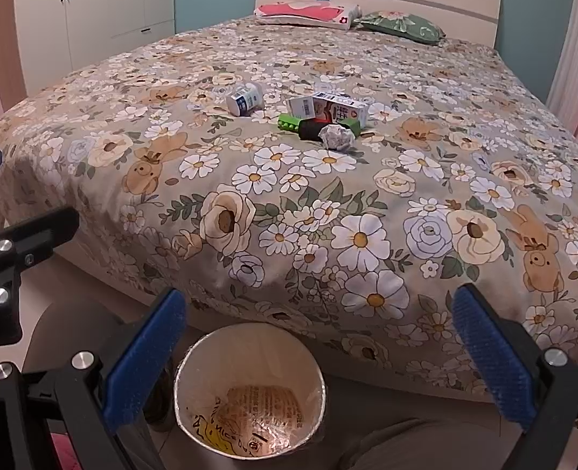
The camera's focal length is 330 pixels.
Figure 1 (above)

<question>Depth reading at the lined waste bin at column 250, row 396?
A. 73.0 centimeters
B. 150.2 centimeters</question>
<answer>A</answer>
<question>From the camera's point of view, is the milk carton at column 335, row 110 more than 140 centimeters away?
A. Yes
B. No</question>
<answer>B</answer>
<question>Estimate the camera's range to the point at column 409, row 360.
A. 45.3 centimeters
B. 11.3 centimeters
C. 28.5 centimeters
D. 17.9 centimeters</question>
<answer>A</answer>
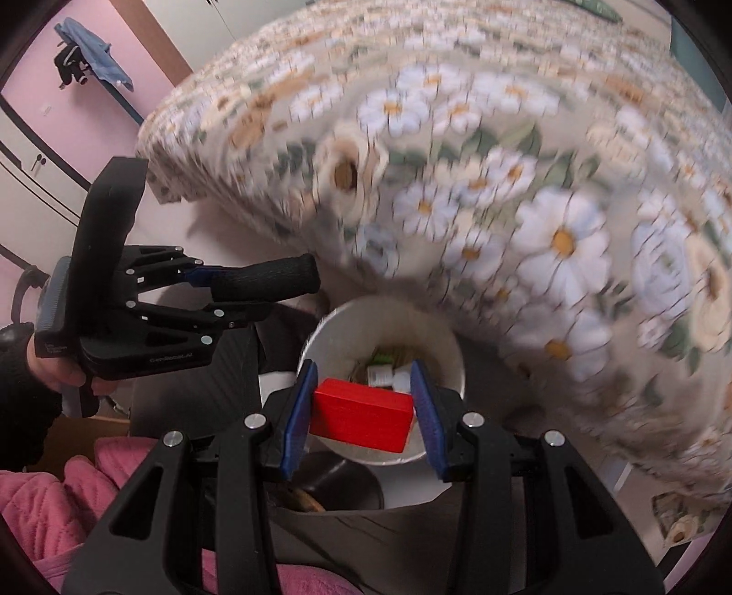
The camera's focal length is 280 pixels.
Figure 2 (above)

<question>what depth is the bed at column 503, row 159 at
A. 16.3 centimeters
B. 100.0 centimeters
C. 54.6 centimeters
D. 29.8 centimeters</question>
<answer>A</answer>
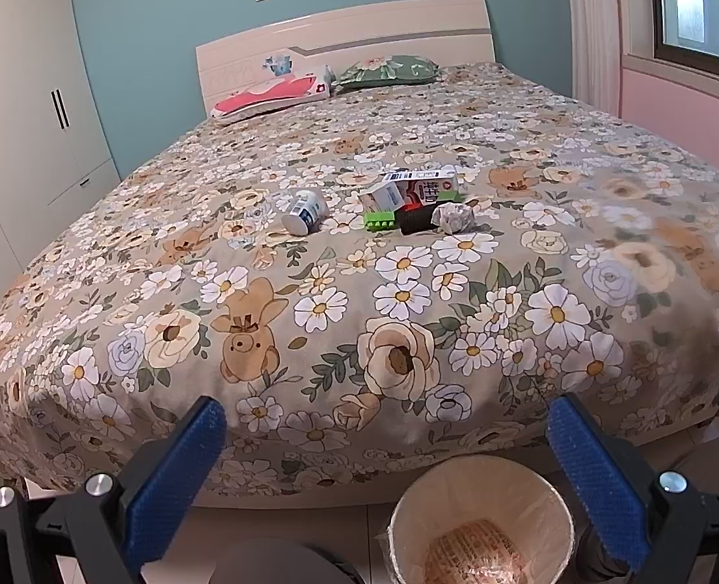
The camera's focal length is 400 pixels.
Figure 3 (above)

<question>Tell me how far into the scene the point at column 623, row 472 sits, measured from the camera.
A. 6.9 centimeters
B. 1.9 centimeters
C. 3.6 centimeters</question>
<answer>A</answer>
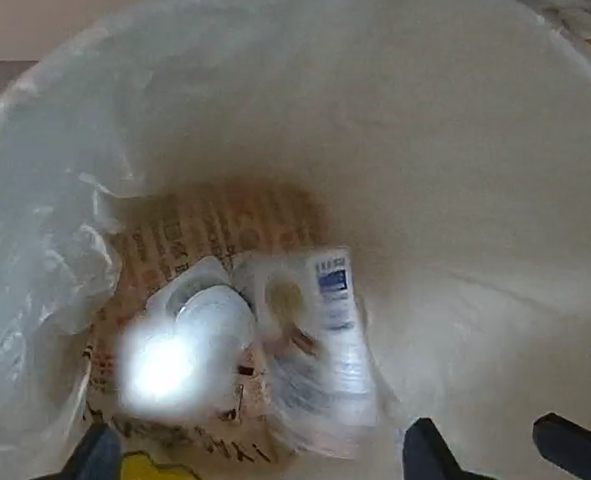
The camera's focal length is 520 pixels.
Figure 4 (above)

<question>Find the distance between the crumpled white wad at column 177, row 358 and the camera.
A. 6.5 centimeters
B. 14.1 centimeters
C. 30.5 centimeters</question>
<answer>C</answer>
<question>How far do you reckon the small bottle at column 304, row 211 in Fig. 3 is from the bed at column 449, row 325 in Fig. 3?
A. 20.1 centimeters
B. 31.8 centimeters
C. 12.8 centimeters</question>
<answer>B</answer>
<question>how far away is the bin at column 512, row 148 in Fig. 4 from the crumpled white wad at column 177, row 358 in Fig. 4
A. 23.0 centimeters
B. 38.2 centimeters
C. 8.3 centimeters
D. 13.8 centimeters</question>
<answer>A</answer>
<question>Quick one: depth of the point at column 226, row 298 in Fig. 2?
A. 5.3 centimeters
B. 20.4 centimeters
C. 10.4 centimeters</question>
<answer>B</answer>
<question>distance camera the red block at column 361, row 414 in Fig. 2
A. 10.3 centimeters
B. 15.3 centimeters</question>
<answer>A</answer>
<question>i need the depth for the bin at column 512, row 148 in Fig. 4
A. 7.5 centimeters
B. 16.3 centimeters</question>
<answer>B</answer>
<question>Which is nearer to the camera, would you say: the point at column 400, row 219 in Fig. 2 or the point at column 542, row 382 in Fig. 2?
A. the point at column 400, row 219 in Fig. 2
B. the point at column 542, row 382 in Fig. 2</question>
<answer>A</answer>
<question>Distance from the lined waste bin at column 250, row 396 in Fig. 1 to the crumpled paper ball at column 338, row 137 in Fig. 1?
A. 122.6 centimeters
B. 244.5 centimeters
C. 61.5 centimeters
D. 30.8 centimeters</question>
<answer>C</answer>
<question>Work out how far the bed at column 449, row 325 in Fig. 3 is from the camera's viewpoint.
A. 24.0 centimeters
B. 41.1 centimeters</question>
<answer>B</answer>
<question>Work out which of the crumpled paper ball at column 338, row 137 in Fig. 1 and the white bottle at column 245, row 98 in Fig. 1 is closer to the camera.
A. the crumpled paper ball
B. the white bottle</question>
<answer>A</answer>
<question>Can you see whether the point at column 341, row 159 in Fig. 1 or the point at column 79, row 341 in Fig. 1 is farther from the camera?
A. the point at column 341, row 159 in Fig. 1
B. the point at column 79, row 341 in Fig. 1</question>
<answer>A</answer>
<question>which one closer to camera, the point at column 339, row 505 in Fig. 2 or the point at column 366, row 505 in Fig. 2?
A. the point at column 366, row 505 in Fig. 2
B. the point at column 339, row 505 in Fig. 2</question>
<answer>B</answer>
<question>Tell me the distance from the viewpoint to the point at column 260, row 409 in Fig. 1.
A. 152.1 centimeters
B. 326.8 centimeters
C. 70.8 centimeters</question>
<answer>C</answer>
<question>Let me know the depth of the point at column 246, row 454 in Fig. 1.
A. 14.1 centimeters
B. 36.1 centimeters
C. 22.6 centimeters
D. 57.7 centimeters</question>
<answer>D</answer>
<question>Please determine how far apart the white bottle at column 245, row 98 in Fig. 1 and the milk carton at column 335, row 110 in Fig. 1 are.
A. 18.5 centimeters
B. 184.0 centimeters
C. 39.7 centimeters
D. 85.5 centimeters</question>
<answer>A</answer>
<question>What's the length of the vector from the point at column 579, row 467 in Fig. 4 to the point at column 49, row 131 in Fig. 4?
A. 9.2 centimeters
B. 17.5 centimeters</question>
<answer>B</answer>
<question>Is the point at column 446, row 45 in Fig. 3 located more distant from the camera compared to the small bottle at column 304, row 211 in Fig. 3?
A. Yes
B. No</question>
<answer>A</answer>
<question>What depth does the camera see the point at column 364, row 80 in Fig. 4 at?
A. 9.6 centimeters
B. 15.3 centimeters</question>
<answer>B</answer>
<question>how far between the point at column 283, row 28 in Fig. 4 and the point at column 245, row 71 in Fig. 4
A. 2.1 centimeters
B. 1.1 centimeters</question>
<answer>A</answer>
